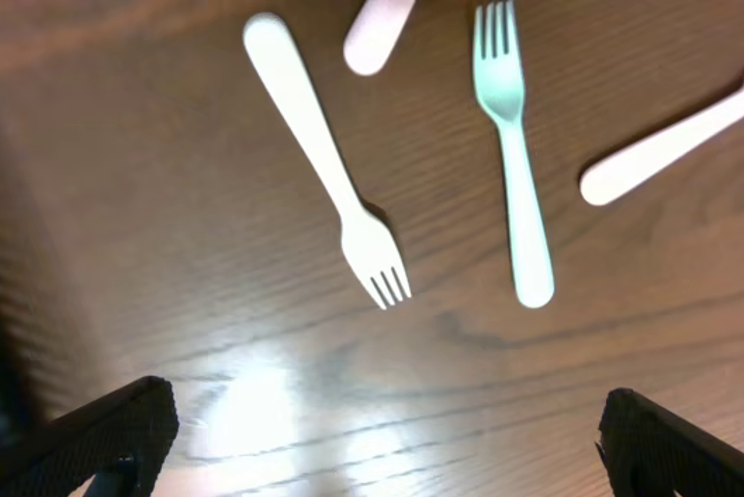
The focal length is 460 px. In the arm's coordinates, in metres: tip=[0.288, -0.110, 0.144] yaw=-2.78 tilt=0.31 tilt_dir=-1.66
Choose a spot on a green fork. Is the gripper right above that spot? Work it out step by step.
Green fork: pixel (495, 47)
Spot straight below the gripper: (345, 273)
Gap right in the picture ≈ 0.077 m
Gap up in the picture ≈ 0.118 m
Picture right, in the arm's axes = (cos(yaw), sin(yaw)) = (cos(-2.78), sin(-2.78)) = (-0.935, -0.354)
Picture up, in the arm's axes = (-sin(yaw), cos(yaw)) = (0.354, -0.935)
Move = gap right × picture right + gap up × picture up = 0.077 × (-0.935, -0.354) + 0.118 × (0.354, -0.935) = (-0.030, -0.138) m
Target = tip + move = (0.288, -0.110) + (-0.030, -0.138) = (0.258, -0.248) m
Length of the move = √((-0.030)² + (-0.138)²) = 0.141 m
Lined up (within 0.02 m)? 0.141 ≥ 0.02, so no
